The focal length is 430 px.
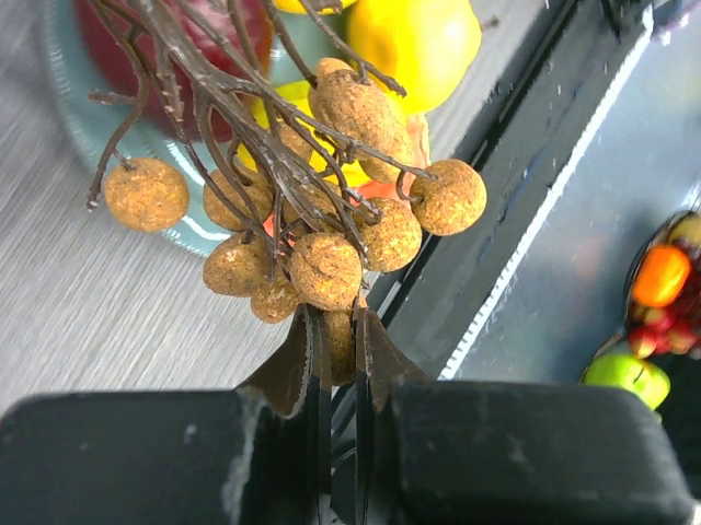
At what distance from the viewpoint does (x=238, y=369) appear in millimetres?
301

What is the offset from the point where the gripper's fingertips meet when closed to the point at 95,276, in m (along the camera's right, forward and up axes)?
(-0.135, 0.081, 0.012)

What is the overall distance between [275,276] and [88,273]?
6.19 inches

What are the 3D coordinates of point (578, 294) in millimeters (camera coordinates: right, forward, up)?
(302, 567, -40)

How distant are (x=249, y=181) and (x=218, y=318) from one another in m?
0.18

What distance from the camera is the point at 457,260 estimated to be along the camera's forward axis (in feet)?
1.33

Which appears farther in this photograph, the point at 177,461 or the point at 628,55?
the point at 628,55

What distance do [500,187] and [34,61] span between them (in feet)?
1.18

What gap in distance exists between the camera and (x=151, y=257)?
24.5cm

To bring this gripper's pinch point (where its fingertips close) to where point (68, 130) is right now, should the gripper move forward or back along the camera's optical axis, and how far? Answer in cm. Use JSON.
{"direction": "forward", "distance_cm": 4.9}

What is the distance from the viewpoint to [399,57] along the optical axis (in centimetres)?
22.8

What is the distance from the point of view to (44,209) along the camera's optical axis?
20.8cm

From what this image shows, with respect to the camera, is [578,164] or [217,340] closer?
[217,340]

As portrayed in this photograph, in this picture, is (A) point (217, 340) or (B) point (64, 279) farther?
(A) point (217, 340)

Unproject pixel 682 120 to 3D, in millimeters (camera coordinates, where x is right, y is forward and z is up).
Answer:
(466, 597, 203)

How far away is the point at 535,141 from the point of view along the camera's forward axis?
1.373 feet

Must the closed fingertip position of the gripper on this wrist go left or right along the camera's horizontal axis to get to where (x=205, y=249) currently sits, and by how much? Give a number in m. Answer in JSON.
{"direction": "left", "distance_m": 0.079}

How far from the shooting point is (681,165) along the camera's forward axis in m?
0.64

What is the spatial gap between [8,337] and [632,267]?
0.72 m

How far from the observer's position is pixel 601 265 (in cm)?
58.2

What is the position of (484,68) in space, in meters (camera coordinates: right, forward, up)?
(0.109, 0.351, 0.162)

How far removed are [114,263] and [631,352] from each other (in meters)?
0.70

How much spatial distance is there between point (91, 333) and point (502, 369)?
1.416 ft

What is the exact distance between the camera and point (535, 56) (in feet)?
1.31

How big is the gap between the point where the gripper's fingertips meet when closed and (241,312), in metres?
0.16

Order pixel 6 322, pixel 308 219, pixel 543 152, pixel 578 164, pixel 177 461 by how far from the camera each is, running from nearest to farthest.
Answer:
pixel 177 461, pixel 308 219, pixel 6 322, pixel 543 152, pixel 578 164

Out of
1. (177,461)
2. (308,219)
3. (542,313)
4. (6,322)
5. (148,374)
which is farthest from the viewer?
(542,313)
